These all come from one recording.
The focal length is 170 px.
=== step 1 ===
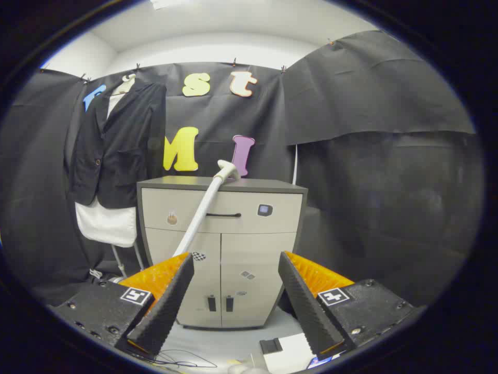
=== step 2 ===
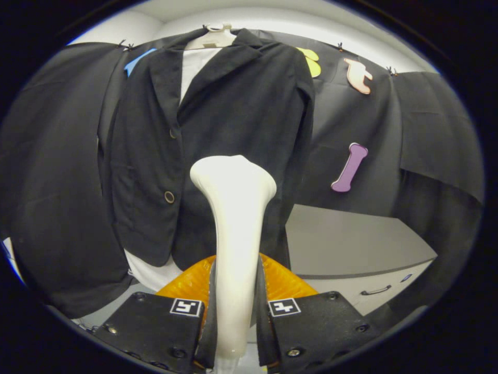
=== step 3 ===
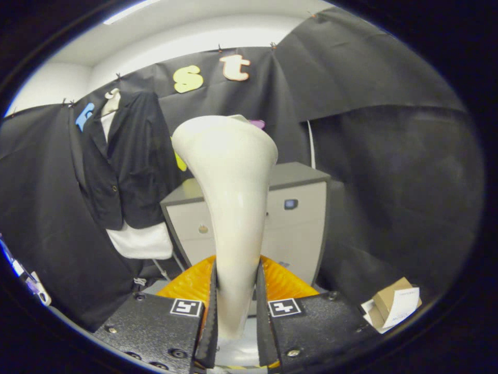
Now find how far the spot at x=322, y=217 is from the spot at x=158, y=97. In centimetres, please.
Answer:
123.0
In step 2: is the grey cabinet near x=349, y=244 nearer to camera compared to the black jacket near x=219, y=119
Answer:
no
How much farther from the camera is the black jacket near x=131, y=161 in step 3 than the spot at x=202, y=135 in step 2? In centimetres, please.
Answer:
26.2
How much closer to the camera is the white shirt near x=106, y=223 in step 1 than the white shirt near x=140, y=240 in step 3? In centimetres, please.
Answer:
9.6
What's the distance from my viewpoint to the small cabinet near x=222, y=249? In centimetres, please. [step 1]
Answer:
51.5
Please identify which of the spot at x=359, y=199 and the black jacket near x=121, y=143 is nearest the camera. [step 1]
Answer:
black jacket near x=121, y=143
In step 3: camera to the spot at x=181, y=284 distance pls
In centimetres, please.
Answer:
8.1
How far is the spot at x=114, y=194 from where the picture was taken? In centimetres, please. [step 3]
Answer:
50.9
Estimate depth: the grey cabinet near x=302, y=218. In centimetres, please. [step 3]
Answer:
52.4
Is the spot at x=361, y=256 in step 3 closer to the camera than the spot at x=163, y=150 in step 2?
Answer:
no
